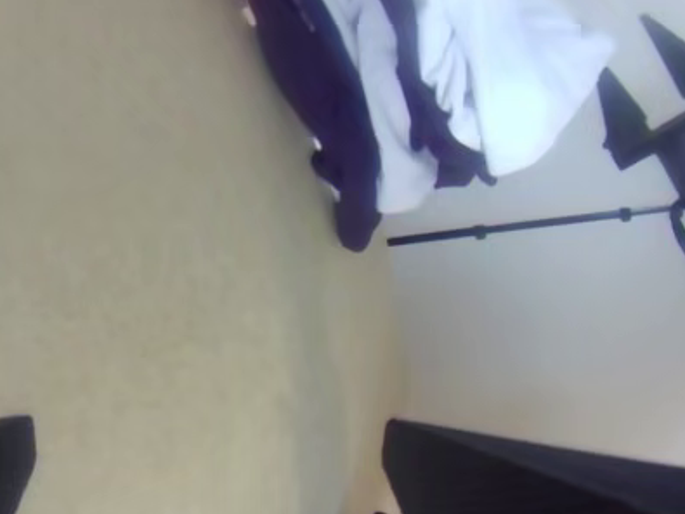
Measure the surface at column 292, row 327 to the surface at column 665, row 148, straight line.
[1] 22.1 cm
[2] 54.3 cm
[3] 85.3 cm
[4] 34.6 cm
4
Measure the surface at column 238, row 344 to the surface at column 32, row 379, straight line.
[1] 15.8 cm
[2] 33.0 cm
1
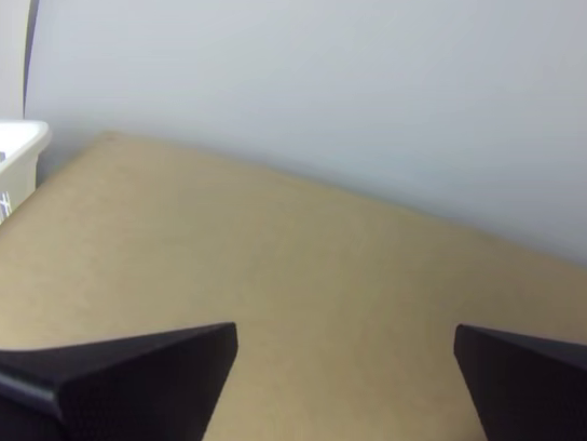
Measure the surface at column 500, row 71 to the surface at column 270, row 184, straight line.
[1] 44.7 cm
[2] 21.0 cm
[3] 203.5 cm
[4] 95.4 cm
1
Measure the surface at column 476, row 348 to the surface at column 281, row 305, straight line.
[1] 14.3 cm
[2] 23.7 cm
2
